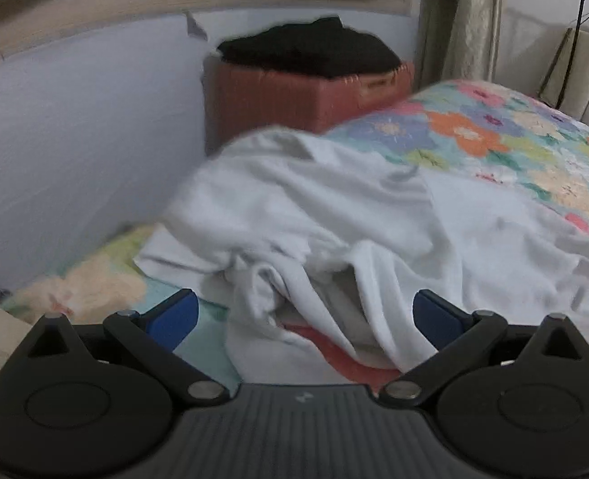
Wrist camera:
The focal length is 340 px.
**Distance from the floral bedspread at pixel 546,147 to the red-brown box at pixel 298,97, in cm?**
Around 54.1 centimeters.

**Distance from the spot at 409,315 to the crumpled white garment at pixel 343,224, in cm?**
Around 10.0 centimeters.

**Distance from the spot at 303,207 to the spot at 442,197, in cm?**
Around 12.8 centimeters.

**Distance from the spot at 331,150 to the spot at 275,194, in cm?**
Around 7.1 centimeters.

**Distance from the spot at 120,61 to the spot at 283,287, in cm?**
Around 55.6 centimeters.

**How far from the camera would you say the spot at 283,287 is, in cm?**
24.0 centimeters.

